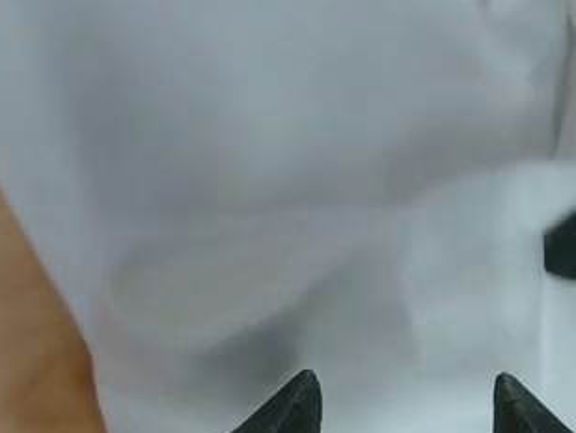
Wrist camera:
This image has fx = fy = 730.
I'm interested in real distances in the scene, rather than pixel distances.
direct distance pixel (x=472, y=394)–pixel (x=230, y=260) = 3 in
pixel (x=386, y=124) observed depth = 7 in
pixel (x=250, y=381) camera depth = 7 in
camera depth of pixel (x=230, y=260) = 7 in
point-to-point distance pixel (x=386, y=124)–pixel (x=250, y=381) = 3 in
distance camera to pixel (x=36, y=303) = 7 in
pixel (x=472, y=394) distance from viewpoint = 7 in
